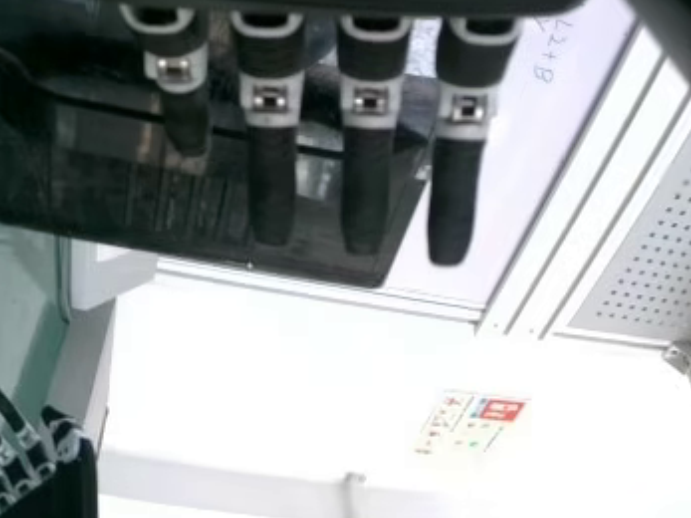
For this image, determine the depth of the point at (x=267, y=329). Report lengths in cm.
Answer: Around 114 cm
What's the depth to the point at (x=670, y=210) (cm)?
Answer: Around 94 cm
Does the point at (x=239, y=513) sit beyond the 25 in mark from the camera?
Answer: Yes
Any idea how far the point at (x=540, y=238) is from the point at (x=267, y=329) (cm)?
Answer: Around 42 cm
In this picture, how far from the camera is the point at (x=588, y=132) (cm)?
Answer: Around 84 cm
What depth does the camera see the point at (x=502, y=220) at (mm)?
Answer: Around 948 mm
